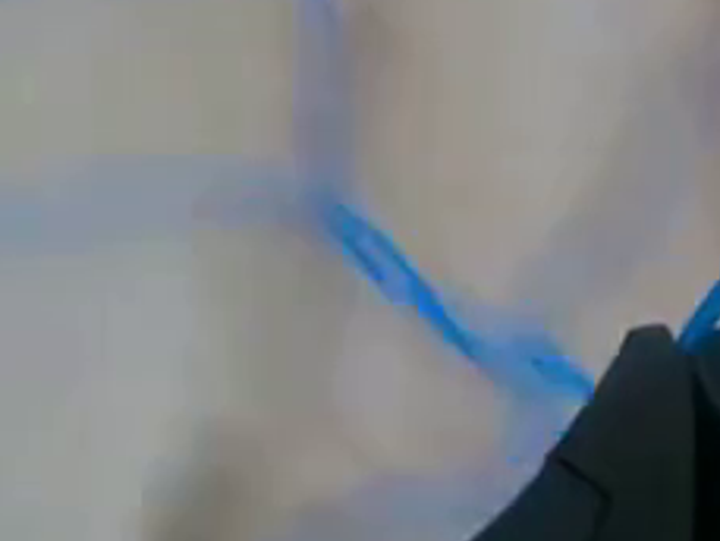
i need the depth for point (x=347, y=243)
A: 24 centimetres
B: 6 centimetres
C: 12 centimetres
A: 24 centimetres
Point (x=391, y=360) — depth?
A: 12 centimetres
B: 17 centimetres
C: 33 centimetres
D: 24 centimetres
D: 24 centimetres
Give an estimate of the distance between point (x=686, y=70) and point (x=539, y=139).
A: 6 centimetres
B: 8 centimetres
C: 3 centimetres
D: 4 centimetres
A: 6 centimetres
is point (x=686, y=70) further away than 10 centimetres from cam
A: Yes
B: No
A: Yes
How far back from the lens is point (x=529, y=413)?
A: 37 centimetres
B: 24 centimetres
B: 24 centimetres
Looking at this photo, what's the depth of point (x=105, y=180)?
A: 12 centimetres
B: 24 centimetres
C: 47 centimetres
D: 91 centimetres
B: 24 centimetres
